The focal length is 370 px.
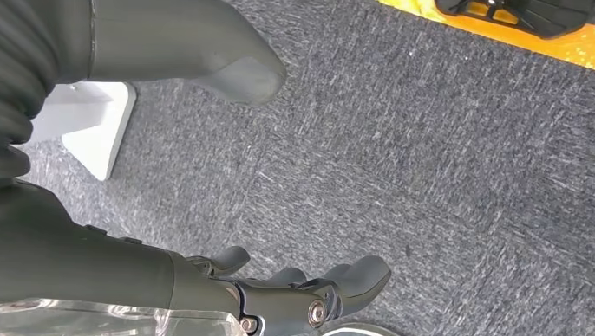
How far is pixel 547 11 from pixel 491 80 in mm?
130

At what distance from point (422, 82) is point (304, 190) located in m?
0.340

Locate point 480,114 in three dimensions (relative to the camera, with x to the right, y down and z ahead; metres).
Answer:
(0.335, -0.097, 0.692)

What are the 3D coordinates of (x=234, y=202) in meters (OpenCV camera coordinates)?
(-0.162, 0.089, 0.957)

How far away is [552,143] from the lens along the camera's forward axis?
2.104 feet

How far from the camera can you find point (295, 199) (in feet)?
2.871

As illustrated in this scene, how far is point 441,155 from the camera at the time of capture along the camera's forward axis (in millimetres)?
724

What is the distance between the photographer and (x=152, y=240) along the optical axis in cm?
110.7

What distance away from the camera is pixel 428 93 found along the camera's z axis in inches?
28.89

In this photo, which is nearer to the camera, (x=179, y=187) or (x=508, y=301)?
(x=508, y=301)

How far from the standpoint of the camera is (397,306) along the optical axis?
2.532 ft

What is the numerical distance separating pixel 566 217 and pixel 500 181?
0.115m

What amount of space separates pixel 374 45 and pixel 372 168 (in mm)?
254

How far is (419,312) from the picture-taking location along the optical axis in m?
0.751

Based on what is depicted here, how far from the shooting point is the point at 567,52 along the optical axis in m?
0.630

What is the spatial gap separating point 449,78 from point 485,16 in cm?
11.6

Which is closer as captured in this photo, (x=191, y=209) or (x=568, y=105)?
(x=568, y=105)

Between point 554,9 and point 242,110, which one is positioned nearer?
point 554,9

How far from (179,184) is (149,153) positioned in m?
0.143

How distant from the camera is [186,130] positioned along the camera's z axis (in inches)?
40.24

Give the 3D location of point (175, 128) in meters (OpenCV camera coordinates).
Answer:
(-0.341, -0.110, 1.040)
